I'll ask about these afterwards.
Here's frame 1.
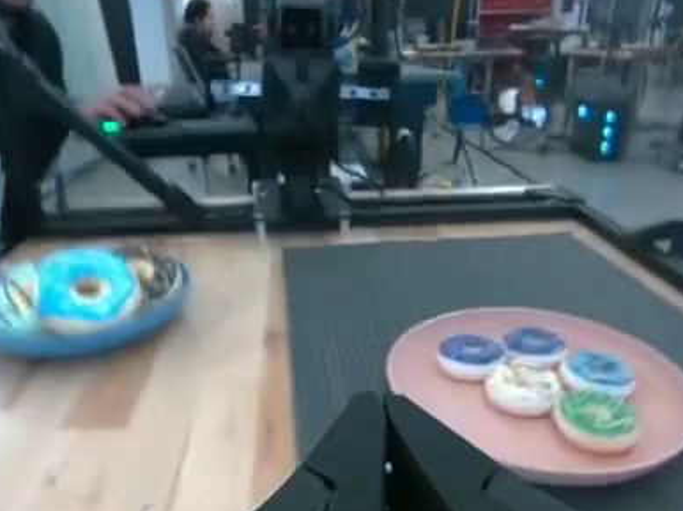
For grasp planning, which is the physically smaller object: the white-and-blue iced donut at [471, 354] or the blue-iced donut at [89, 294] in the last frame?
white-and-blue iced donut
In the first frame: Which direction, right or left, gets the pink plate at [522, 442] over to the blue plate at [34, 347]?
left
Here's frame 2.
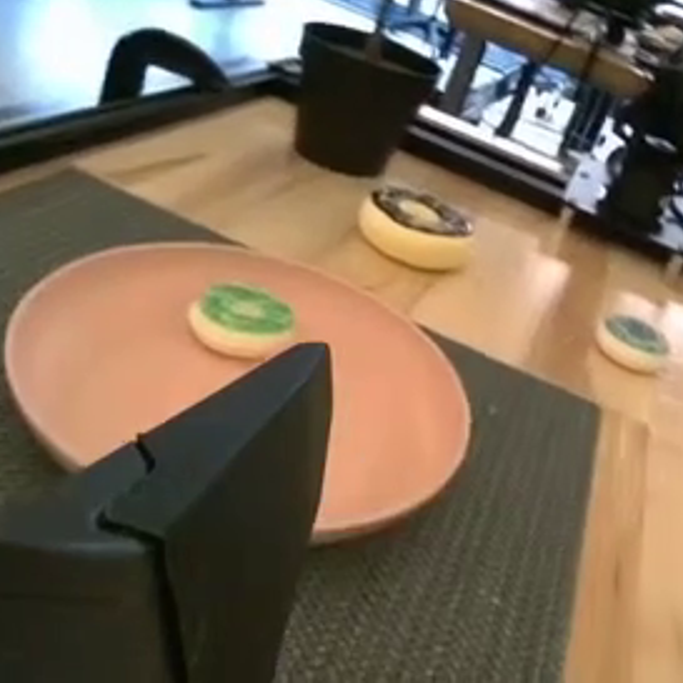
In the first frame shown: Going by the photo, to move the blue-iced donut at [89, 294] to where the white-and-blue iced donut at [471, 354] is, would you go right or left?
right
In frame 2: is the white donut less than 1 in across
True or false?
False
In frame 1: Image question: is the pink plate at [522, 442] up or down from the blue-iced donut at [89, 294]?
down
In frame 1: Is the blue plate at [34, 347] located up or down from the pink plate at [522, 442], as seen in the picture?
up
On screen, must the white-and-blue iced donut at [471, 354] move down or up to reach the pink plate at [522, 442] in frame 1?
down
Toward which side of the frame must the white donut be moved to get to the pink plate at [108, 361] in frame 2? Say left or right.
left
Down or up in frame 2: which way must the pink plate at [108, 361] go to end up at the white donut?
up
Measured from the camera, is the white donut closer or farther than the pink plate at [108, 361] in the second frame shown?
farther
